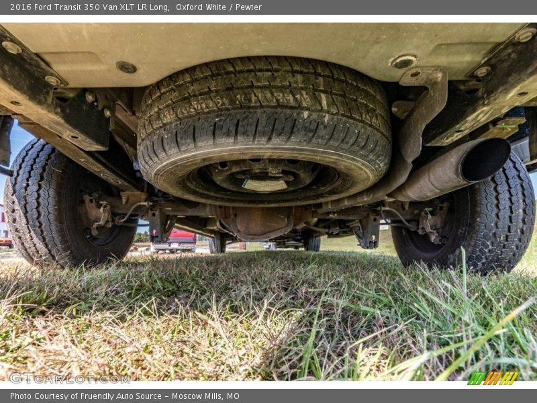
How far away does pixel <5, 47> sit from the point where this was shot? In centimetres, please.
73.9 cm.

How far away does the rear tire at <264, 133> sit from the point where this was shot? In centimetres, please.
83.4 cm.

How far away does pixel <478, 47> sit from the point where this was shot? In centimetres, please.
75.5 cm.

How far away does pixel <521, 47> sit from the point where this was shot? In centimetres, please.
74.1 cm.

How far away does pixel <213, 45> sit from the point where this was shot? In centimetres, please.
73.4 cm.

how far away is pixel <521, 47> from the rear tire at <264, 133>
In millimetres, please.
609 mm.

